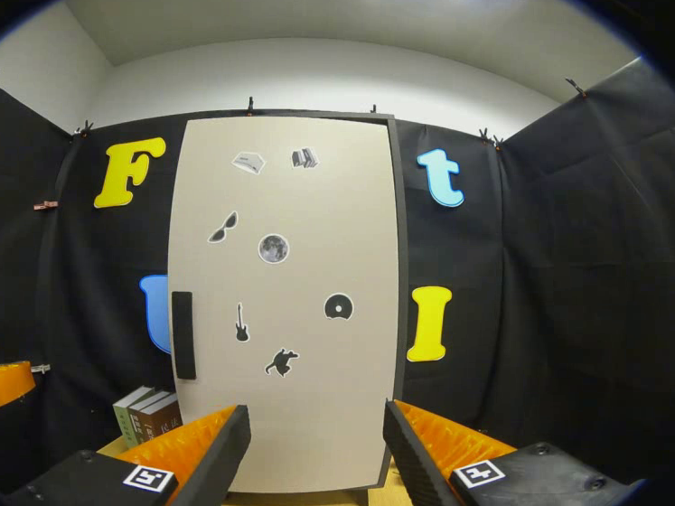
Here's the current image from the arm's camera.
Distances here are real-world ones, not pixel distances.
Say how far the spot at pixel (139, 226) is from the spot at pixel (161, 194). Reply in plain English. About 0.128 meters apart.
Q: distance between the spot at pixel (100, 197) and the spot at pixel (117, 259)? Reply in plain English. approx 0.246 meters
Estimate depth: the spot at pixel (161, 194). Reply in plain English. Around 0.749 meters.
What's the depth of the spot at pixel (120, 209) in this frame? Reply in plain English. The camera is 0.703 meters from the spot at pixel (120, 209).
